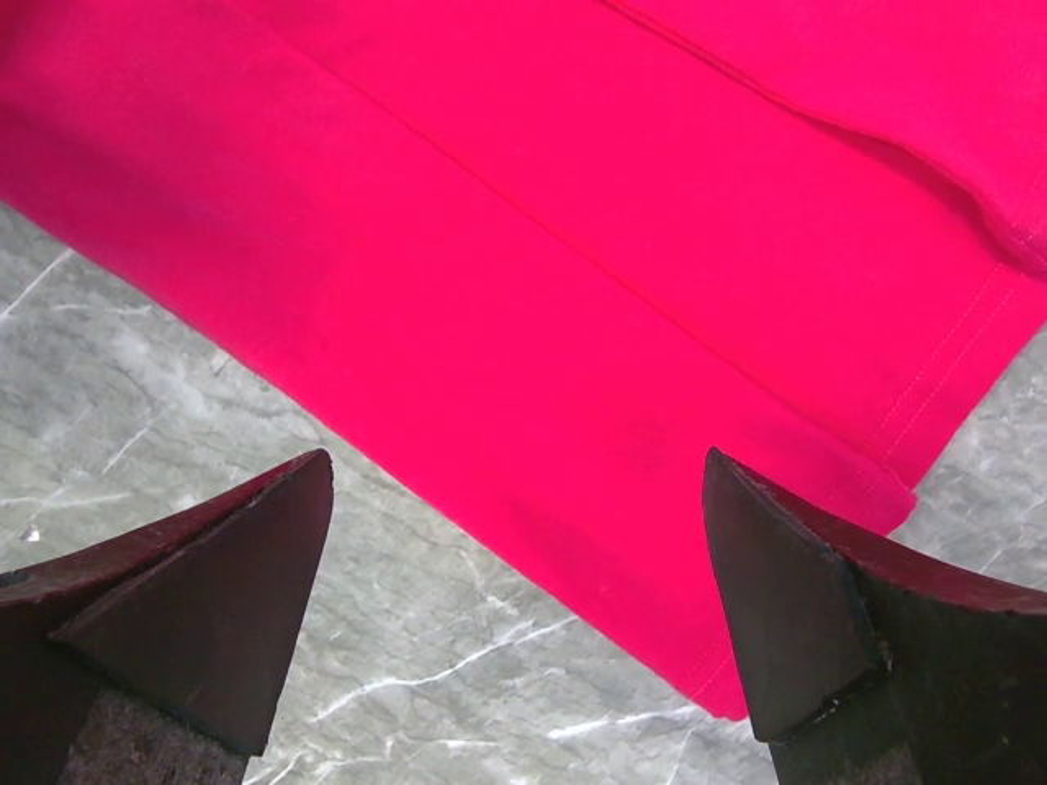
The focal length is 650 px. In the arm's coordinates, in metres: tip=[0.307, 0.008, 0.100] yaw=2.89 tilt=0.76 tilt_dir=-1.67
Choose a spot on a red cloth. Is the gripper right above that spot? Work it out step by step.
Red cloth: pixel (540, 254)
Where the gripper would land: (558, 410)
Gap right in the picture ≈ -0.007 m
Gap up in the picture ≈ 0.055 m
Picture right, in the arm's axes = (cos(yaw), sin(yaw)) = (cos(2.89), sin(2.89)) = (-0.969, 0.249)
Picture up, in the arm's axes = (-sin(yaw), cos(yaw)) = (-0.249, -0.969)
Move = gap right × picture right + gap up × picture up = -0.007 × (-0.969, 0.249) + 0.055 × (-0.249, -0.969) = (-0.007, -0.055) m
Target = tip + move = (0.307, 0.008) + (-0.007, -0.055) = (0.300, -0.047) m
Length of the move = √((-0.007)² + (-0.055)²) = 0.055 m
Lined up (within 0.02 m)? 0.055 ≥ 0.02, so no
